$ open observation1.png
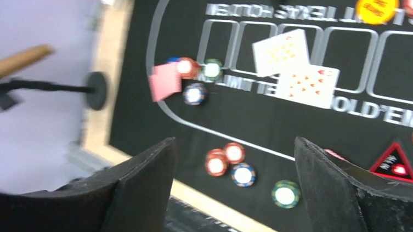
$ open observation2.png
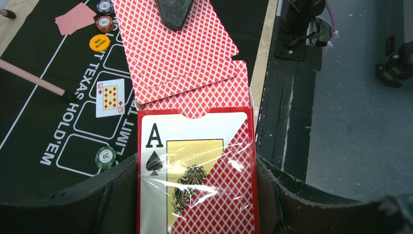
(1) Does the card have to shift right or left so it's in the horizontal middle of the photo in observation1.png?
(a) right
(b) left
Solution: b
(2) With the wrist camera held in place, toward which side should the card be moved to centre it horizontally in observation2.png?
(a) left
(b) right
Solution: b
